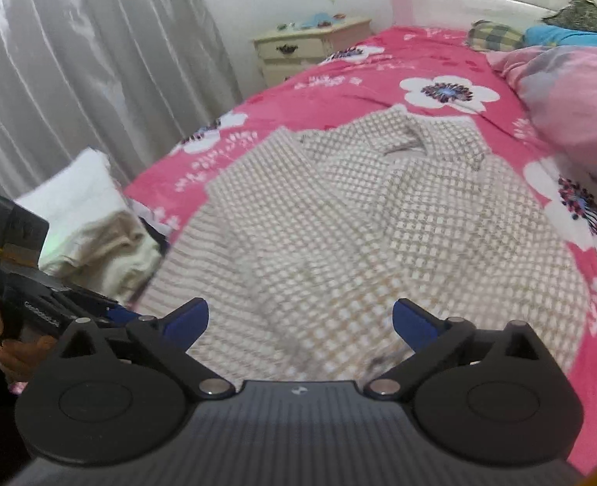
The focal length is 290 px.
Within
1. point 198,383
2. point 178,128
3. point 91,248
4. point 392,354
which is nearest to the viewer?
point 198,383

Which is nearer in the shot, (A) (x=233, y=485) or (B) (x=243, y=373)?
(A) (x=233, y=485)

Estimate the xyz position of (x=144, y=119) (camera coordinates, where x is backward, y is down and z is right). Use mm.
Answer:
(-1075, -559, -692)

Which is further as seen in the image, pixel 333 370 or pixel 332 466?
pixel 333 370

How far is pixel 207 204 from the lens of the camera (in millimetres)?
412

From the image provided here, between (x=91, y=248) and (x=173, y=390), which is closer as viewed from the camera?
(x=173, y=390)

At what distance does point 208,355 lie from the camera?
0.866ft

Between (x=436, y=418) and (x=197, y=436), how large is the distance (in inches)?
1.81

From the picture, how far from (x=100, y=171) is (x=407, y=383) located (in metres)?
0.505

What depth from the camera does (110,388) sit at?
4.9cm

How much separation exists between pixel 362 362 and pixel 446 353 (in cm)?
15.5

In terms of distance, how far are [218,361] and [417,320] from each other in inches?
8.30

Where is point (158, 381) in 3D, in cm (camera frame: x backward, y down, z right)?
(-5.5, 3.1, -3.2)

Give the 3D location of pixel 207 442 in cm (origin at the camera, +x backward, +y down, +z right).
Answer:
(-4.0, 3.5, -1.6)

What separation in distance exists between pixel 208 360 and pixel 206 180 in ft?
1.132

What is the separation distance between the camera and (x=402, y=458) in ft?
0.124

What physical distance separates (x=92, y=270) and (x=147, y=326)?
322 millimetres

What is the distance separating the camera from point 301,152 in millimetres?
431

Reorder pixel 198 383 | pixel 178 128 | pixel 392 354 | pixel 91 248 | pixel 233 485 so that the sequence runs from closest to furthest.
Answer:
pixel 233 485 → pixel 198 383 → pixel 392 354 → pixel 91 248 → pixel 178 128

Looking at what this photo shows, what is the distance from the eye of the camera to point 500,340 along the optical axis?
0.227 ft

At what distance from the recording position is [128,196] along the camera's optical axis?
21.39 inches

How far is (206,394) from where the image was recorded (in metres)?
0.054

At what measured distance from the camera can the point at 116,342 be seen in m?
0.072
